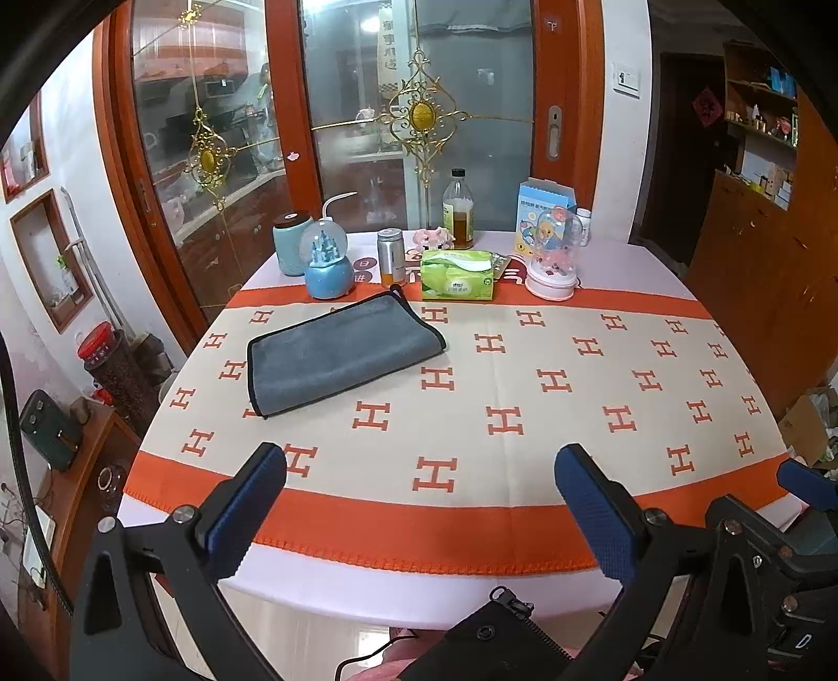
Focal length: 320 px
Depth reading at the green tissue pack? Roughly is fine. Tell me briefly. 57cm.
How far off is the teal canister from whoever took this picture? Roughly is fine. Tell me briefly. The depth is 64cm.
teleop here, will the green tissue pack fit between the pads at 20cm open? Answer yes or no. yes
